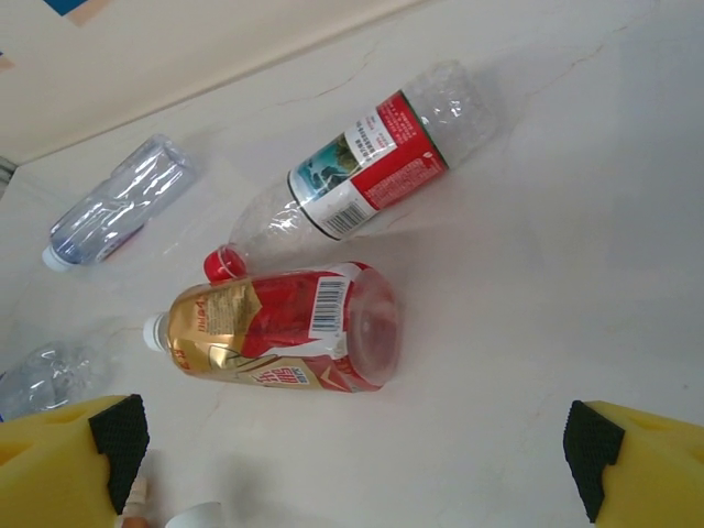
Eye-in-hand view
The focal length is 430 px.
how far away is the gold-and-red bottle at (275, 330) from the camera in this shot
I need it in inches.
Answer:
About 9.2 inches
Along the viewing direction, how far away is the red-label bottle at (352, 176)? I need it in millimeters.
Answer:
About 264 millimeters
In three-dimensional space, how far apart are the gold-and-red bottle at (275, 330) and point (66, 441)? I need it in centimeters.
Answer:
About 16.4 centimeters
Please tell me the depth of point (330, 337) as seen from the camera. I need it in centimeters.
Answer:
About 21.7 centimeters
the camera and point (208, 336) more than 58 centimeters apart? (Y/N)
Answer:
N
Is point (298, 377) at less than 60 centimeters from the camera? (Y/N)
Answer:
Y
